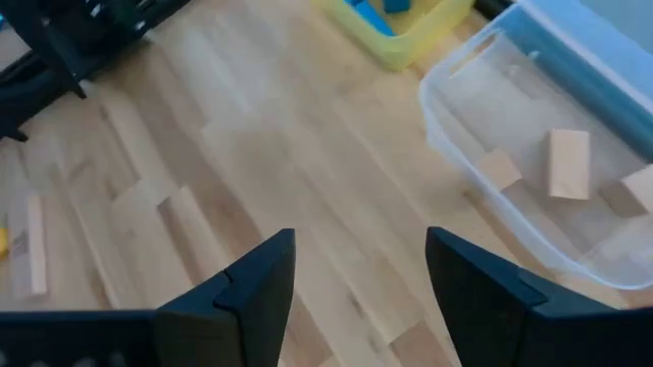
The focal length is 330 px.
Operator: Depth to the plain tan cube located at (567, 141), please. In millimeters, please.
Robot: 284
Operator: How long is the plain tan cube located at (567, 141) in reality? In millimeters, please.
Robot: 59
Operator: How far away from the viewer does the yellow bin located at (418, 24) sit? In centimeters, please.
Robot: 31.2
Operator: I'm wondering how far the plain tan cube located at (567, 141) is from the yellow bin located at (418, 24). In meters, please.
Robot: 0.169
